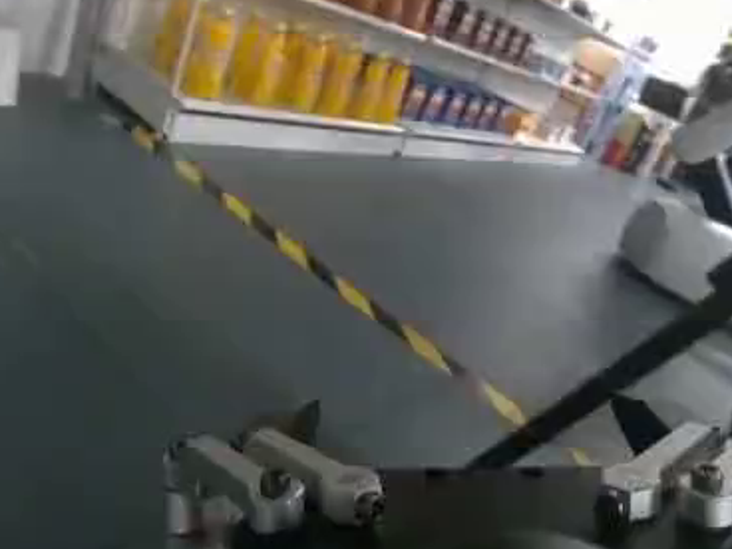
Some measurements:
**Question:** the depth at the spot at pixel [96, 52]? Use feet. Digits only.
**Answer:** 5.9

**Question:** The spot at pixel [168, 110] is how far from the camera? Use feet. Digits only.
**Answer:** 5.7

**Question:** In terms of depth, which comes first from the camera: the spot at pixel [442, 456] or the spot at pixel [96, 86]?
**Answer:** spot at pixel [442, 456]

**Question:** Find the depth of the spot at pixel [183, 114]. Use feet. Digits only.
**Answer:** 5.7

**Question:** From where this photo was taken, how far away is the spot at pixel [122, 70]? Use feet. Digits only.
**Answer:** 6.0

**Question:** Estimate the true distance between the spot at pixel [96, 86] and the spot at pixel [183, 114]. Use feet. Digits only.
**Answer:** 0.9

